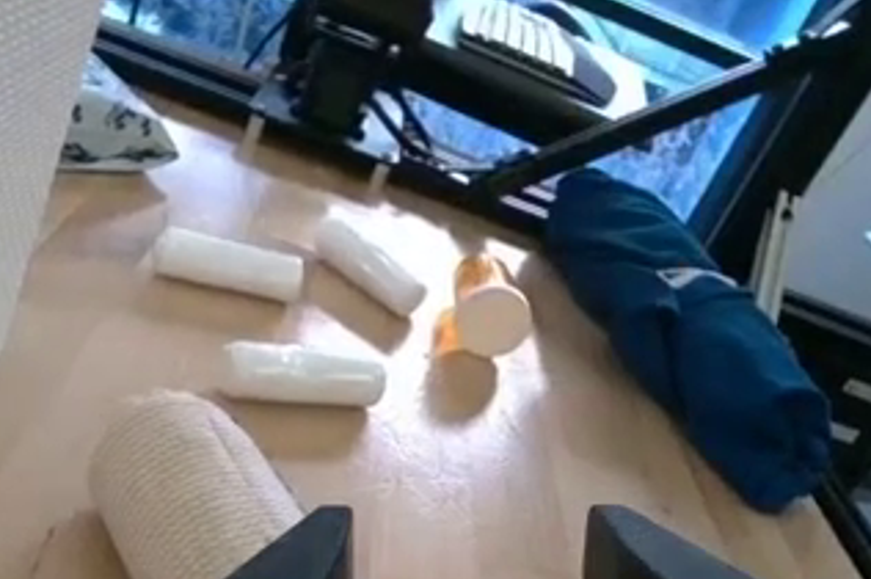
Give the depth of the white cap at (x=492, y=315) relative to the camera.
a. 31.2 cm
b. 18.1 cm
c. 53.8 cm
d. 92.6 cm
-> c
open gripper how much for the white cap at (x=492, y=315)?
a. 2.3 cm
b. 1.6 cm
c. 4.7 cm
d. 3.2 cm
-> c
